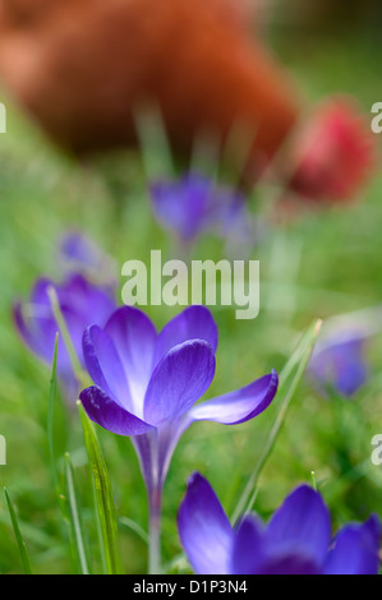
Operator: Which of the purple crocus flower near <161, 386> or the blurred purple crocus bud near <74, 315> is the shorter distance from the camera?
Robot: the purple crocus flower
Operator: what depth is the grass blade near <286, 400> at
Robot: roughly 13.0 inches
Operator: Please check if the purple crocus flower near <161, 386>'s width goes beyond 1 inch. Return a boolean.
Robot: true
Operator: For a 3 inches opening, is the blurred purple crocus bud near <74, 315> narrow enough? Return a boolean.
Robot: true
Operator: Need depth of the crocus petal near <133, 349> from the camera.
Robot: roughly 12.0 inches
